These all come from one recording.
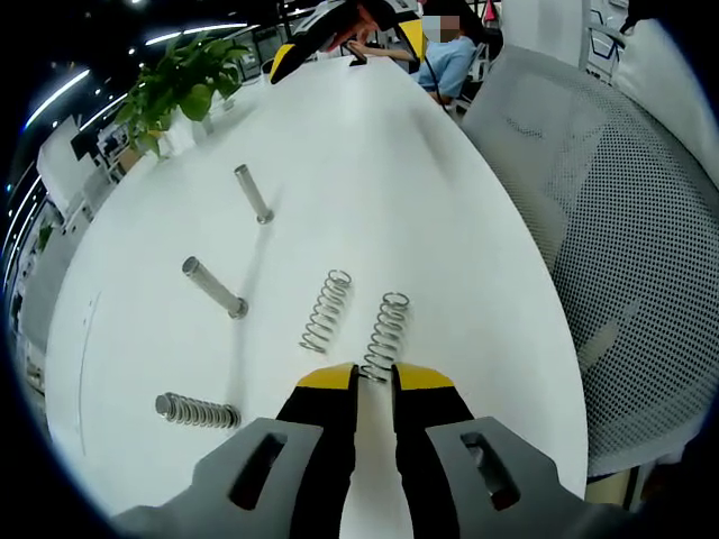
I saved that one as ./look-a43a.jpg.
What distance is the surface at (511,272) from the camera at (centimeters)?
15.0 centimeters.
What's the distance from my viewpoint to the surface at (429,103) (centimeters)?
36.2 centimeters.
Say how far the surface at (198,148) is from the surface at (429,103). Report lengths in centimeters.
51.0 centimeters.
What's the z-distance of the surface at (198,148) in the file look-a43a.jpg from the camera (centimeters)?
39.7 centimeters.
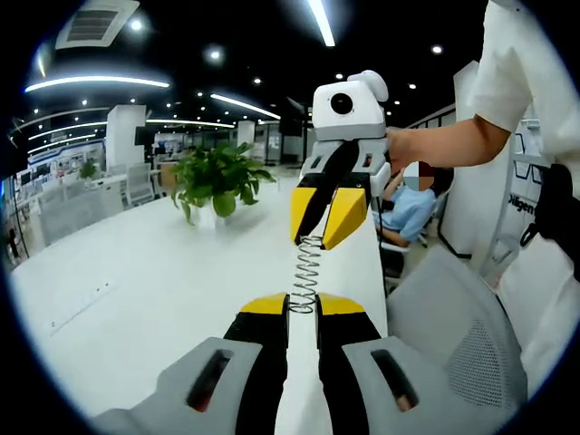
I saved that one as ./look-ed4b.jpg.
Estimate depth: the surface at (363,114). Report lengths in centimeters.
16.6 centimeters.
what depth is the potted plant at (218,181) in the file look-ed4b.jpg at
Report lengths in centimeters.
55.8 centimeters.
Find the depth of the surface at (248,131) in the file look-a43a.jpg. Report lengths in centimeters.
37.6 centimeters.
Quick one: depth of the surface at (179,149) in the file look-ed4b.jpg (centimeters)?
515.4 centimeters.
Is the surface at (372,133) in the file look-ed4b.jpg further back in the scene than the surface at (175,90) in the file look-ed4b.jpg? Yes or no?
No.
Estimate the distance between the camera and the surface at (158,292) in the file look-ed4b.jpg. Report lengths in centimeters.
31.0 centimeters.
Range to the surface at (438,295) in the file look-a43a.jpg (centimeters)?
14.7 centimeters.
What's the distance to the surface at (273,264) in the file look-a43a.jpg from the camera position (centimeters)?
17.4 centimeters.
